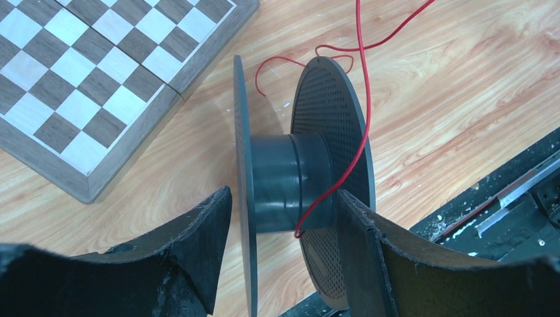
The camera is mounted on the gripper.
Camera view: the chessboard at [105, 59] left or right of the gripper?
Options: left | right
left

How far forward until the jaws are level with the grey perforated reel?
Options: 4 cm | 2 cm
4 cm

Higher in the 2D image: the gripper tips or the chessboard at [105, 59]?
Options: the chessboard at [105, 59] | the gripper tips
the chessboard at [105, 59]

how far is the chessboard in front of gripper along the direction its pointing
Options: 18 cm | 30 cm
18 cm

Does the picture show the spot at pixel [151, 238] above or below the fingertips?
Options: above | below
below

